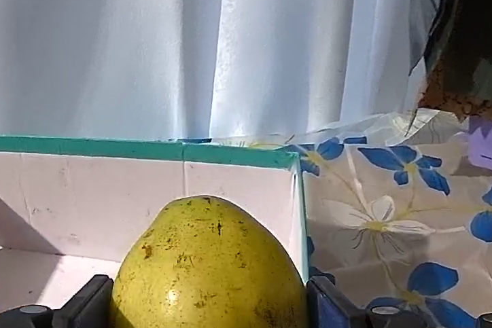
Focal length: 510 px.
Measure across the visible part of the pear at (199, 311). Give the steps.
Physical span ≈ 4.9 cm
Opposite edges: (110, 311), (306, 311)
Apparent span = 306 - 110 = 196 px
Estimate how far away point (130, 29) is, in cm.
50.7
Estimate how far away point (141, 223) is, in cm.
37.3
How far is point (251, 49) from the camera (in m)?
0.528
